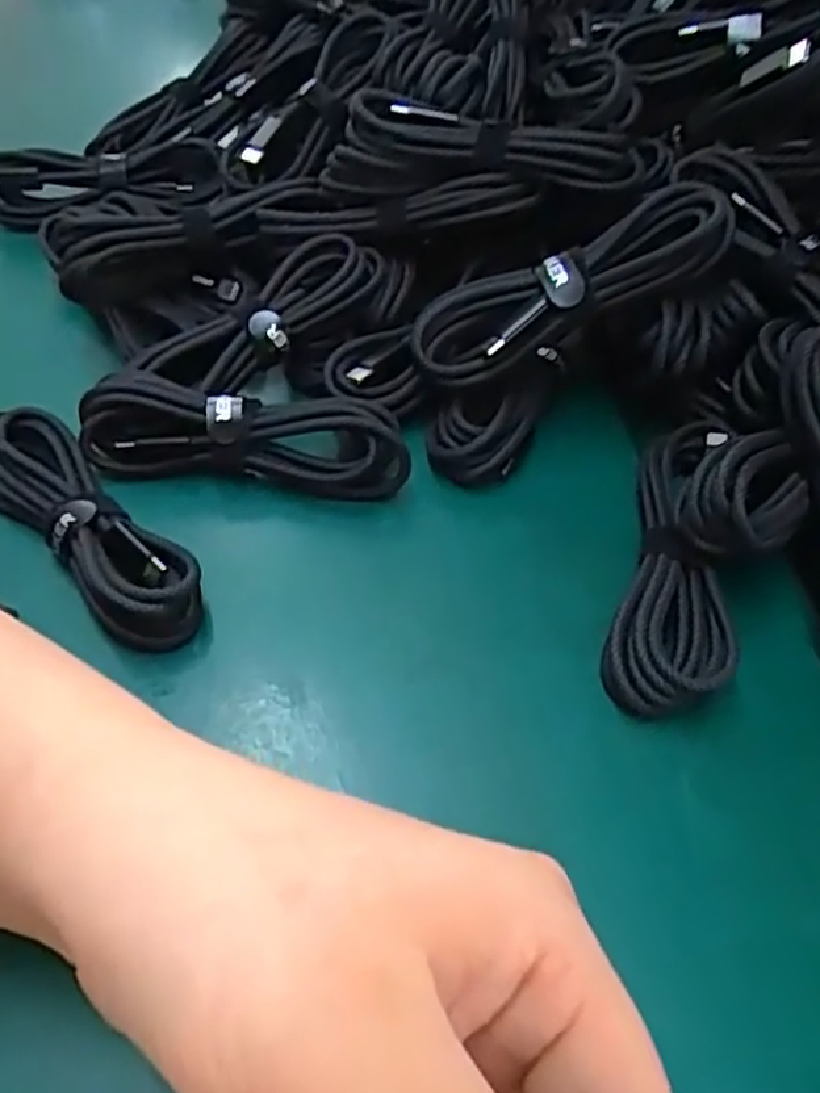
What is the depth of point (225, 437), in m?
0.292
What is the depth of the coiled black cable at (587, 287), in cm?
29.5
